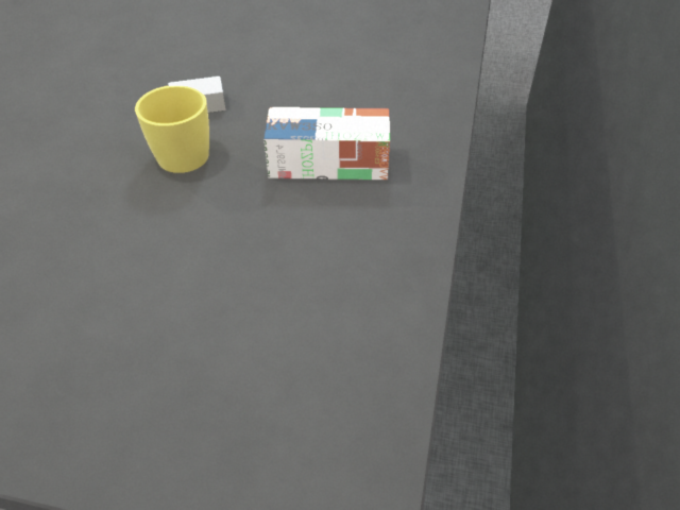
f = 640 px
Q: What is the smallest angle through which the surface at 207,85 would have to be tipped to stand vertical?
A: 90°
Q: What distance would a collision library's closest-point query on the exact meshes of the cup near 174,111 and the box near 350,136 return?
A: 6.3 cm
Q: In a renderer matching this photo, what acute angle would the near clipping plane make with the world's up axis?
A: 47°
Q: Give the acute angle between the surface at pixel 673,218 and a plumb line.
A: 0°
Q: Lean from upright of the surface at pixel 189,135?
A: 4°
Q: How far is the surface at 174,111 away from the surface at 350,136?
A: 20.2 cm
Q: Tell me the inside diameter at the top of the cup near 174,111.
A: 6.6 cm
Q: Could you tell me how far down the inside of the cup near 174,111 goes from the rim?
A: 6.4 cm
